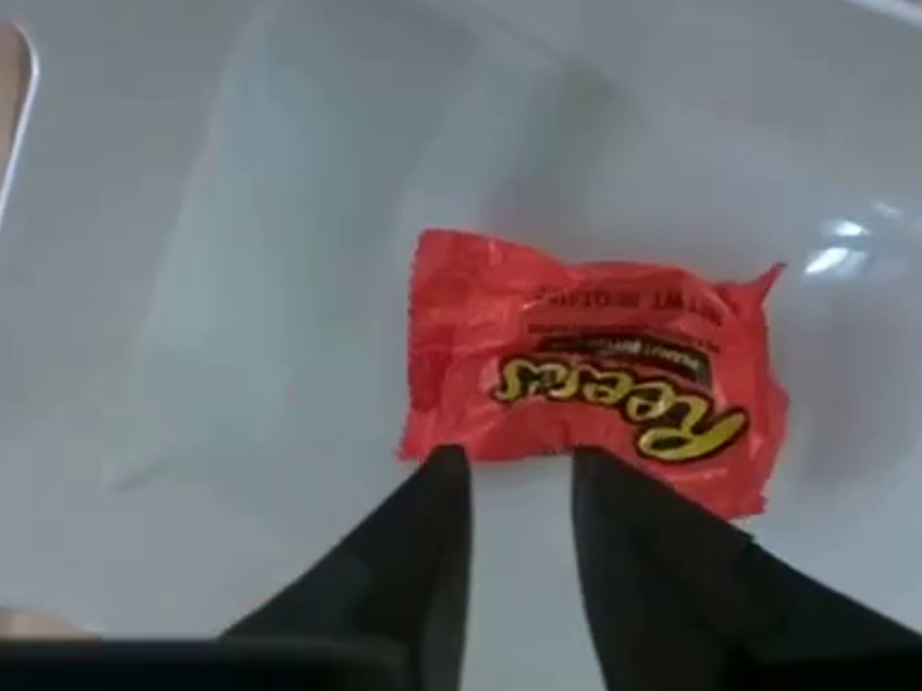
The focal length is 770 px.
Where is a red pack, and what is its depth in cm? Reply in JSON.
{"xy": [606, 351], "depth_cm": 13.5}
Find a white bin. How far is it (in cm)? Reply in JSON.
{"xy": [565, 77], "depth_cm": 15.9}
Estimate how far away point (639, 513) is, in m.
0.08
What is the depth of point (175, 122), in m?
0.17
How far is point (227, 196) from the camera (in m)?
0.18
